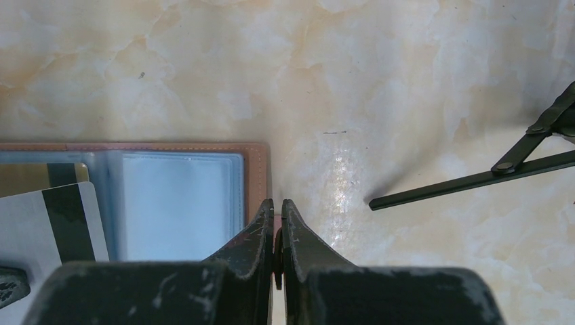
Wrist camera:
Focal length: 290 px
Input: In which direction and by how much should the end effector translate sideways to align with the gold card at pixel (24, 177)?
Output: left by 122 mm
